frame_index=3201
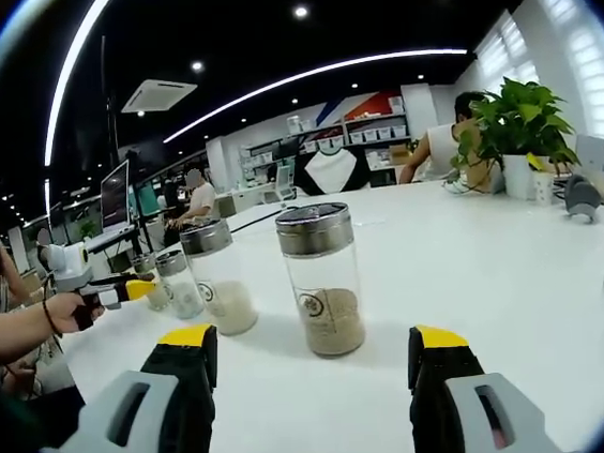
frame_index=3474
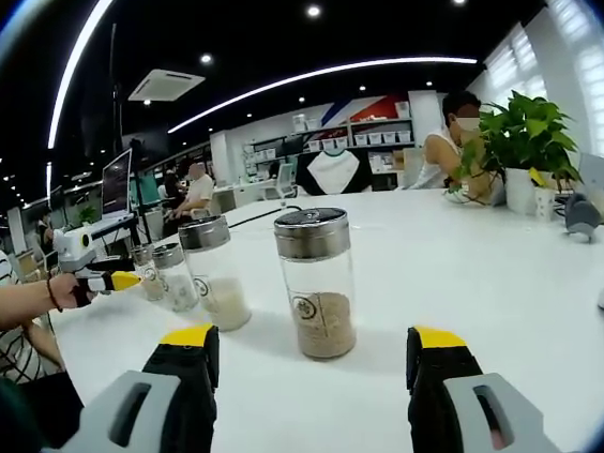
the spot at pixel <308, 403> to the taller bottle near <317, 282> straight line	9.3cm
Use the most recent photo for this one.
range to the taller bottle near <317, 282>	15.1cm
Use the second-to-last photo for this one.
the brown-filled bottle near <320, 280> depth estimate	15.0cm
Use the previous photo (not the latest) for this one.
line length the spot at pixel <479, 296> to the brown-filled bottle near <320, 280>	18.0cm
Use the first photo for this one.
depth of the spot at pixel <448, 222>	40.3cm
